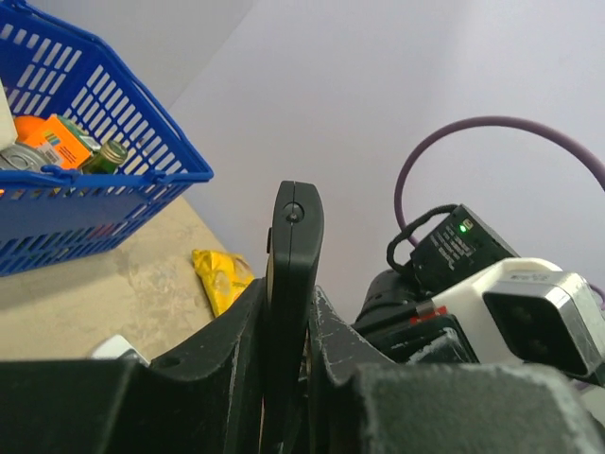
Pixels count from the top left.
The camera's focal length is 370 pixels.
Could you estimate how far the spot at pixel column 204, row 139 is from the camera in cm? Round it. Leave out the unit.
Answer:
88
Work out how far the spot at pixel column 476, row 52 is from the camera's viewpoint. Measure in cm. Round it. Leave out the unit.
Answer:
70
dist the spot at pixel column 342, row 210 to the spot at pixel column 512, row 346 in cm? Round it. Leave out the unit.
Answer:
64
In this photo, does the spot at pixel column 61, row 22 lie less than 20 cm from the point the shot was taken from? True or false?
Answer:
false
How far is it from the spot at pixel column 529, row 217 over to the spot at pixel column 476, row 52 in cm? Round it. Leave out the unit.
Answer:
33
